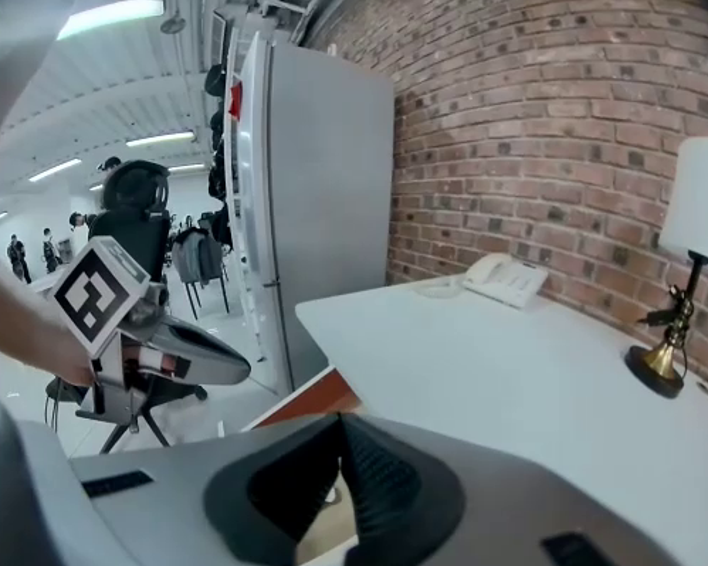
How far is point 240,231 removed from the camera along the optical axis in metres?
1.053

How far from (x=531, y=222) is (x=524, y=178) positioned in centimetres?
12.7

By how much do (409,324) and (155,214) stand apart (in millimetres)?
850

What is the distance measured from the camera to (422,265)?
882mm

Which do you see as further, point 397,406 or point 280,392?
point 280,392

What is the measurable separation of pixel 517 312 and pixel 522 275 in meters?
0.138

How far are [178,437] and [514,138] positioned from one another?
182.6 centimetres

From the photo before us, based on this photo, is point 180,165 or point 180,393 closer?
point 180,393

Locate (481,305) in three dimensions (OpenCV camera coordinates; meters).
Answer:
(0.277, 0.044, 0.425)

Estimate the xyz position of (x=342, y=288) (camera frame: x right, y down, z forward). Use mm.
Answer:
(-47, 23, 887)

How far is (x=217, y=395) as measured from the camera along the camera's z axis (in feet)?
3.329

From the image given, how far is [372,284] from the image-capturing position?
0.968 metres

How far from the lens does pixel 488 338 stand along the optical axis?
12.02 inches

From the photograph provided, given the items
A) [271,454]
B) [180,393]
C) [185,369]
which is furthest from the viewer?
[180,393]

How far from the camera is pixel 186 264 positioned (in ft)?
4.802

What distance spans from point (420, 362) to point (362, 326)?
0.363 ft

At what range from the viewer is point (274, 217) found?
0.661 m

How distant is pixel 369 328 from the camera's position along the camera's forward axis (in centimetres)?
32.6

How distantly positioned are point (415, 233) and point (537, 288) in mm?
537

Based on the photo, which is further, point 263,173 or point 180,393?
point 263,173

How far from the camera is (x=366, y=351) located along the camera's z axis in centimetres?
27.1

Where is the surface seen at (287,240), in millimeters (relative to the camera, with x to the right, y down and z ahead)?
(-224, -147, 705)

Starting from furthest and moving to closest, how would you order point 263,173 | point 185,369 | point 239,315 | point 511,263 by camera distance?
point 239,315 → point 263,173 → point 511,263 → point 185,369
